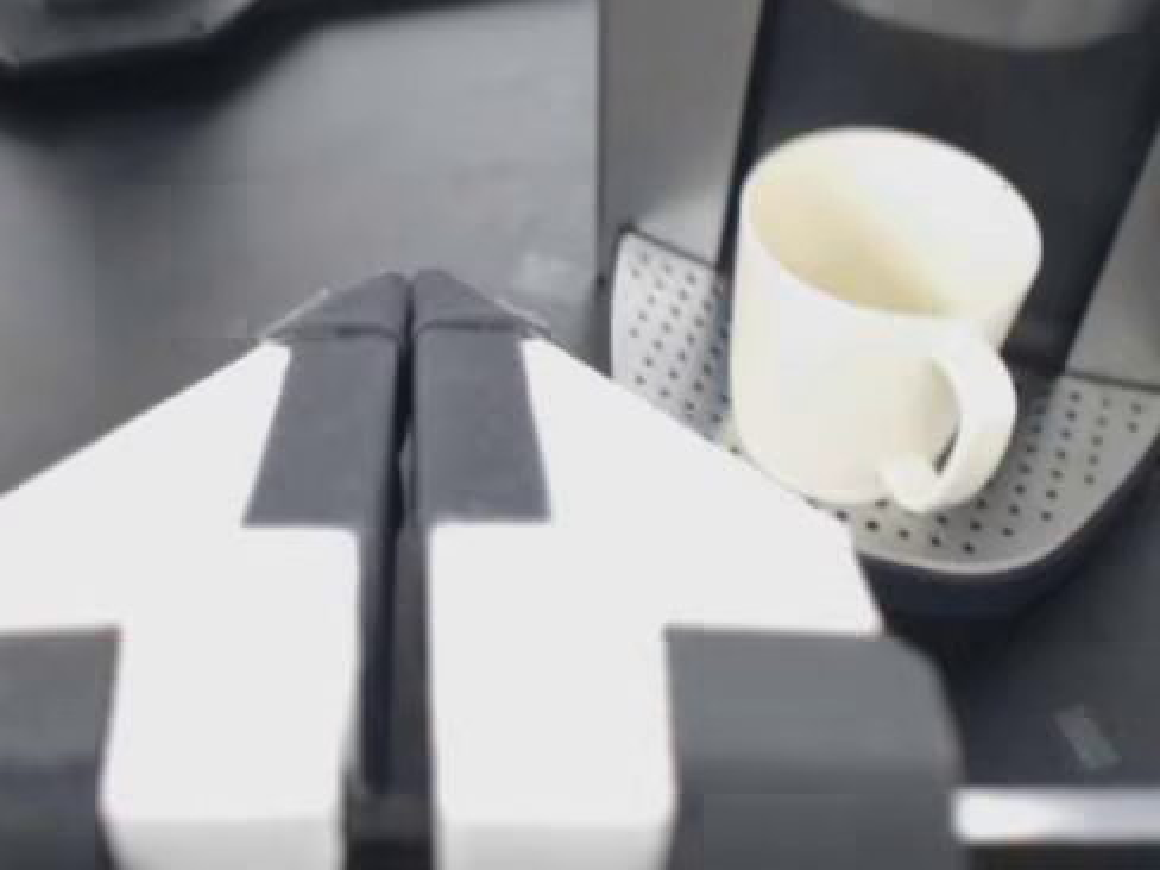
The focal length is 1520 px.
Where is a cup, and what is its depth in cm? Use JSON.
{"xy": [887, 250], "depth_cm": 46.3}
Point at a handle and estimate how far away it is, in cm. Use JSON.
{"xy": [966, 360], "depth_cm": 39.1}
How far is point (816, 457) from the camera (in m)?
0.447
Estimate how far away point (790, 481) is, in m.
0.464
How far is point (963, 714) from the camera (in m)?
0.443
